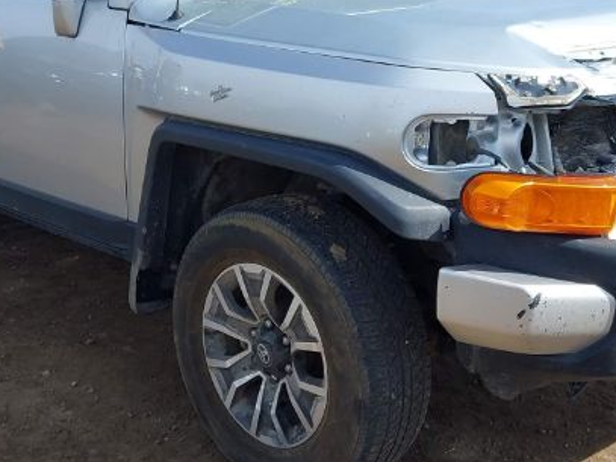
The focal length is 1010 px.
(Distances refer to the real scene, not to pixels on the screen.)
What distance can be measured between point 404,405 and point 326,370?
0.81 ft

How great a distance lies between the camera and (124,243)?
12.4 feet

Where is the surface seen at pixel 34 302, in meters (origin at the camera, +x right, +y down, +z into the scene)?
(-1.31, 0.34, 4.92)

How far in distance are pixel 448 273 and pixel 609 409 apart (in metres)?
1.54

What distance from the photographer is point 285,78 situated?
3.02 meters

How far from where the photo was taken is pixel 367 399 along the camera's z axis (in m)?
2.93

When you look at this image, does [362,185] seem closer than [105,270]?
Yes

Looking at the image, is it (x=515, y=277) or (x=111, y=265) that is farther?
(x=111, y=265)

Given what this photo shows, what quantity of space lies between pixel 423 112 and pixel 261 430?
1214 mm

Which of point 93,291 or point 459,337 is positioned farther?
point 93,291

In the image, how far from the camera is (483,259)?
2.75 meters

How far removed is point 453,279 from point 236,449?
3.49 ft

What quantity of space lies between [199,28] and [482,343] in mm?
1390

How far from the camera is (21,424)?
380 cm

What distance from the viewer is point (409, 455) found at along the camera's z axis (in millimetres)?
3588

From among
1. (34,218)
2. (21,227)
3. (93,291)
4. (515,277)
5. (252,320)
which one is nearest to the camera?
(515,277)

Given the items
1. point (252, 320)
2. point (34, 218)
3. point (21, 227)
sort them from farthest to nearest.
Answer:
point (21, 227) > point (34, 218) > point (252, 320)

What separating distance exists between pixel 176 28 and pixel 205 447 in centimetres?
146

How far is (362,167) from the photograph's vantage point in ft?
9.35

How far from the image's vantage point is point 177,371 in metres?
4.21

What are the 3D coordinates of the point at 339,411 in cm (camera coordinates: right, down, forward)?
(9, 52, 301)

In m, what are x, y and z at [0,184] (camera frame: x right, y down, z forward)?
(-1.31, -0.20, 4.33)

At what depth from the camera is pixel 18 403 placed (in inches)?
156
